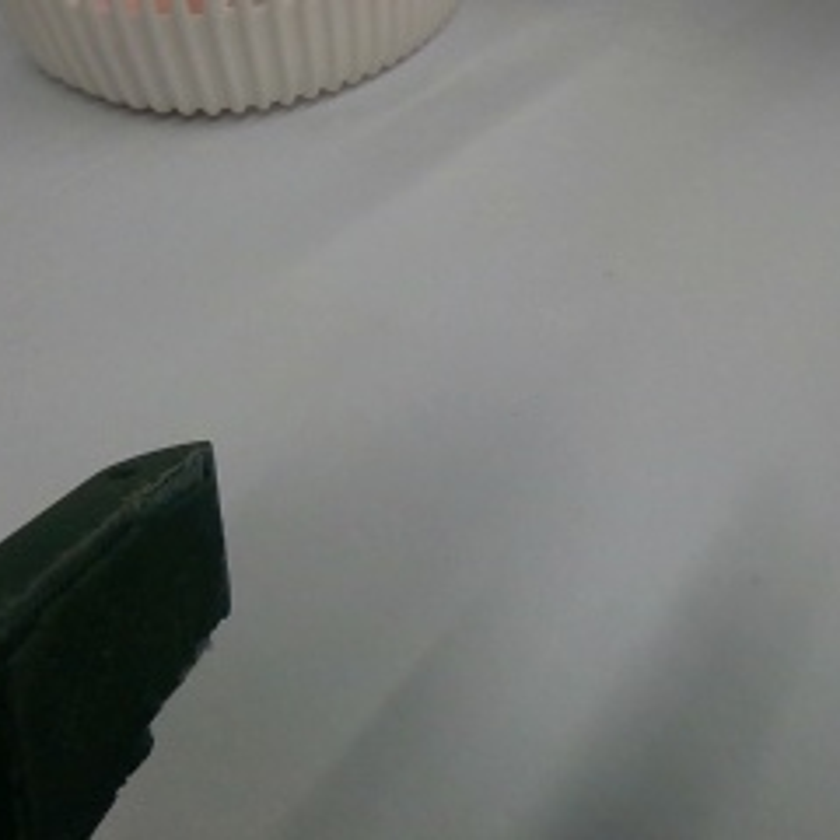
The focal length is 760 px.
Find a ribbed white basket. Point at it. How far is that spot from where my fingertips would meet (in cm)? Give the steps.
Where the fingertips would meet: pixel (594, 463), depth ~ 11.2 cm
Ribbed white basket: pixel (187, 57), depth ~ 20.1 cm
Forward = object depth - fingertip depth = 20.1 - 11.2 = 8.9 cm
Right of the fingertips ~ -10.0 cm
Down from the fingertips ~ -10.3 cm
Distance = sqrt(forward**2 + right**2 + down**2) = sqrt(8.9**2 + (-10.0)**2 + (-10.3)**2) = 16.9 cm
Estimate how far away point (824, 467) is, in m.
0.16
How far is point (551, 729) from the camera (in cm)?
12.5
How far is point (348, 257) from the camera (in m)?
0.19
